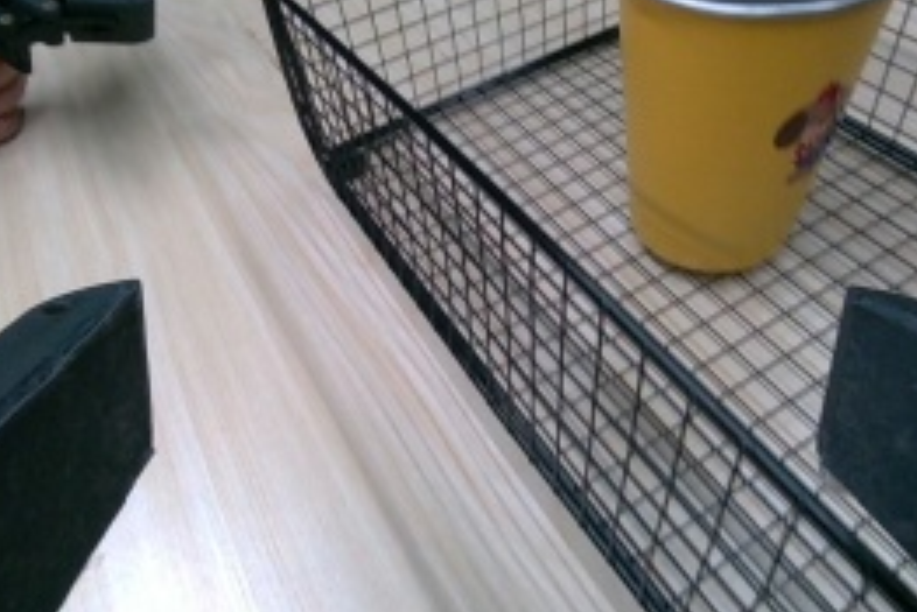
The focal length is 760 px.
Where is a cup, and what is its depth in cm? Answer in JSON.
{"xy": [754, 82], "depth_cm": 21.2}
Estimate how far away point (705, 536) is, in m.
0.222
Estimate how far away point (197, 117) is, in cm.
42.3
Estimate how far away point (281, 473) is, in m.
0.259
